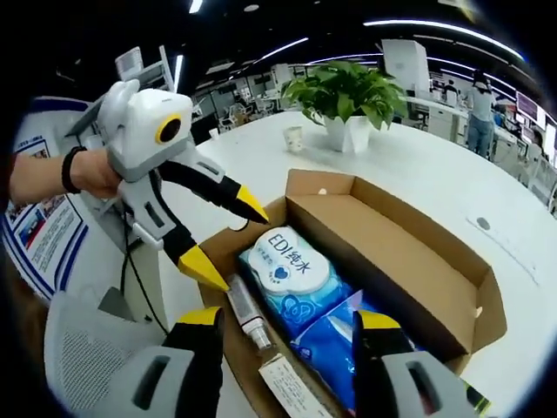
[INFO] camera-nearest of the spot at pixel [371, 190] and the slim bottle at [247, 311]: The slim bottle at [247, 311].
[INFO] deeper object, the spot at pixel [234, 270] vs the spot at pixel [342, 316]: The spot at pixel [234, 270].
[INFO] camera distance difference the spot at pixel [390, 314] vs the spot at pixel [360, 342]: 7.8 cm.
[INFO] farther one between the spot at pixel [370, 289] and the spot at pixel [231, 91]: The spot at pixel [231, 91].
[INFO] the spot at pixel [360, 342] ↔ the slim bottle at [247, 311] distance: 16.7 cm.
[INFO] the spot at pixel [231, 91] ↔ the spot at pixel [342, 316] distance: 644.7 cm.
